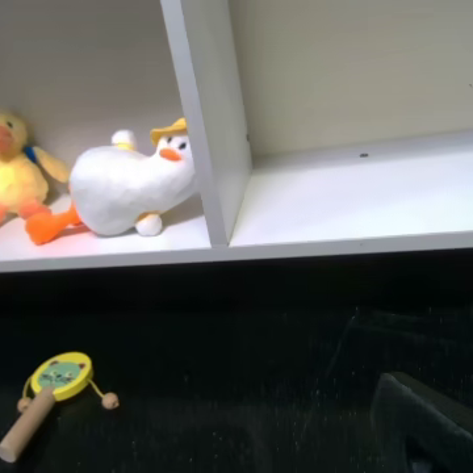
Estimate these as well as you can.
<question>A curtain drawn sideways across the camera's view hides the white duck plush at [122, 184] sooner than the yellow duck plush at [3, 171]. Was it drawn from the right or left?</question>
<answer>right</answer>
<question>Would light from a torch held at the white duck plush at [122, 184] have to travel right or left across the picture to reach the yellow duck plush at [3, 171]?</question>
<answer>left</answer>
